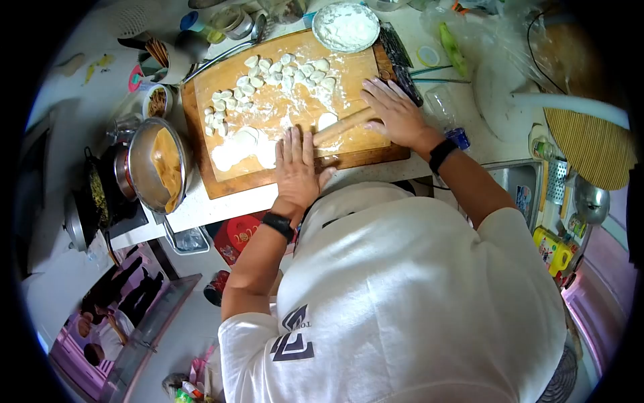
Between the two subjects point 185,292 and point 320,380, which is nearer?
point 320,380

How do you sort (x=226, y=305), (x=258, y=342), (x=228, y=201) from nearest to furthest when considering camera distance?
(x=258, y=342) < (x=226, y=305) < (x=228, y=201)

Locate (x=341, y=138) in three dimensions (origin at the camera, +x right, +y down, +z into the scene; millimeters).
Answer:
(29, -176, 446)

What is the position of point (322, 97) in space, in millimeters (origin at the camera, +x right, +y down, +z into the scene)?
(-14, -264, 407)

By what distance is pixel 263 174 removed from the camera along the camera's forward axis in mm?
515

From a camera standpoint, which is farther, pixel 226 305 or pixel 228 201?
pixel 228 201

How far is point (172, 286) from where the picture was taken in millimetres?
1699

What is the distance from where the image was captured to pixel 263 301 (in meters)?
0.310

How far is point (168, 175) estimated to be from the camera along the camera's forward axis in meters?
0.491

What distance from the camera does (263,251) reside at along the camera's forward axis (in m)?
0.351

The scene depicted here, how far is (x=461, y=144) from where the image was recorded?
1.347ft

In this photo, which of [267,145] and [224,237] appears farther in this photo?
[224,237]

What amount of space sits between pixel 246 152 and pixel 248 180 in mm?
82

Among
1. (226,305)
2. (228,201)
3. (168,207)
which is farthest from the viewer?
(228,201)

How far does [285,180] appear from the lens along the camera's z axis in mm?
421

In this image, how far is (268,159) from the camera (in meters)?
0.466

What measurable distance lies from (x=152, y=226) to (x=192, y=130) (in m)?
0.504

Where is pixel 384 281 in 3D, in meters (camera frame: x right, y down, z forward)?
(0.051, 0.060, 0.178)

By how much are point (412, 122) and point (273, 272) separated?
390 mm

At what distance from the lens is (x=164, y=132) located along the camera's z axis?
45.4 cm

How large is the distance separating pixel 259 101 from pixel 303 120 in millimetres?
121

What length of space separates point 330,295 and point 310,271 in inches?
1.86

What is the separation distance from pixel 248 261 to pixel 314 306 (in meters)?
0.201
